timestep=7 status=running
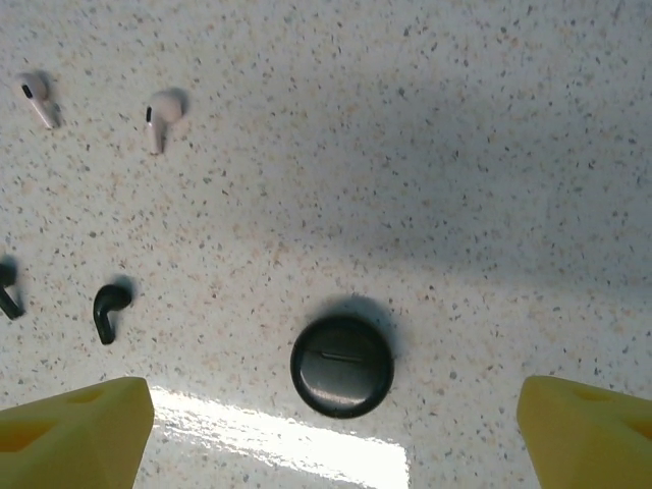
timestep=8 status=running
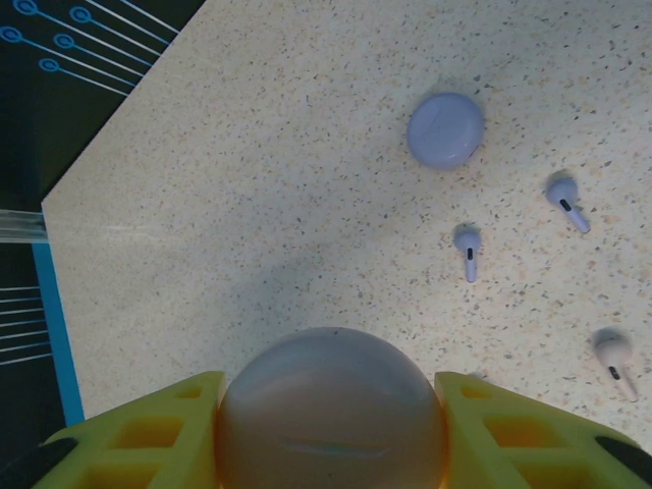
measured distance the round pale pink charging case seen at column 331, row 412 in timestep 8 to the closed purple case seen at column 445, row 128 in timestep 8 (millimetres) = 219
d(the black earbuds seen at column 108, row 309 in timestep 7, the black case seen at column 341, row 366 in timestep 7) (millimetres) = 123
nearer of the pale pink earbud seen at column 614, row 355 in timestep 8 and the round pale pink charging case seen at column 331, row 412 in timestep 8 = round pale pink charging case
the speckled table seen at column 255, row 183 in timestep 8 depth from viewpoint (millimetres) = 369
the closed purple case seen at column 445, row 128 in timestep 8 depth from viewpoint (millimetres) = 253
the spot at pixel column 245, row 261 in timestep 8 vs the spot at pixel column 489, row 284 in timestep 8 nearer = spot at pixel column 489, row 284 in timestep 8
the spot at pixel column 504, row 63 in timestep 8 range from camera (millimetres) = 253
